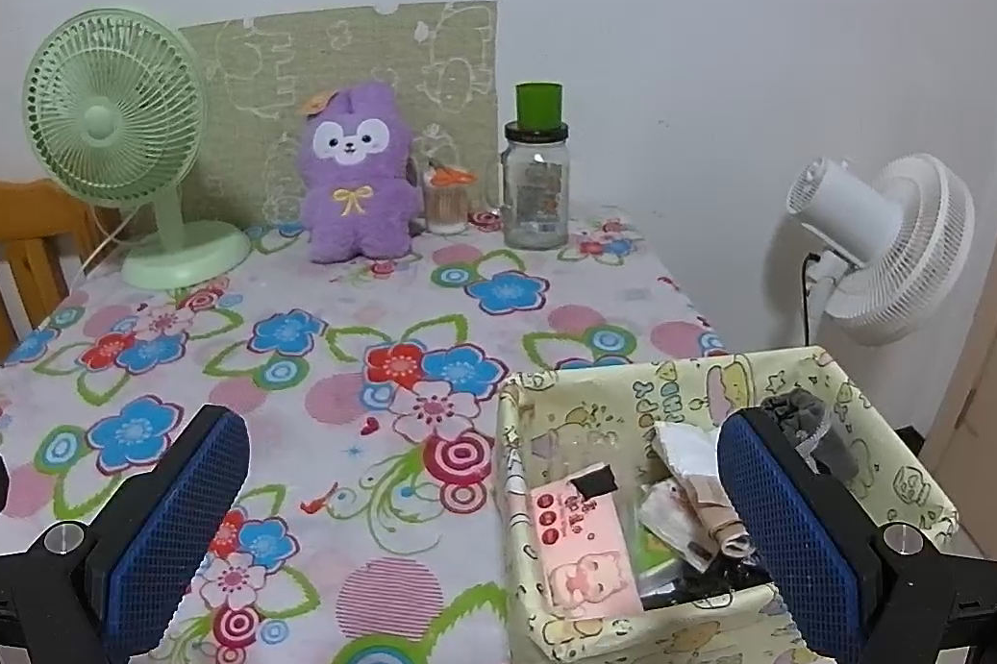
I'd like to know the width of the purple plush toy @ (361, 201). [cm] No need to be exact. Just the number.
13

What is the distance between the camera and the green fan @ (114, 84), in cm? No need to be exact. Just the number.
49

